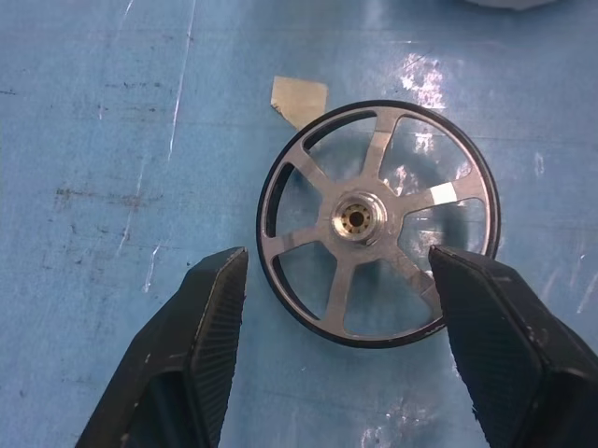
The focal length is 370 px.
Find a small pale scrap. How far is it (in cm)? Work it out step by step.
Position in the image: (297, 98)
Edge pixels: (271, 100), (324, 108)
Apparent size = sqrt((324 - 271)^2 + (108 - 100)^2) = 54 px
True size ≈ 2.4 cm
Distance = focal length * true size / apparent size = 370 * 2.4 / 54 = 16.4 cm
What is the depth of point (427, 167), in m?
0.145
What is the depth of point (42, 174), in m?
0.181
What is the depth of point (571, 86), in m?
0.139
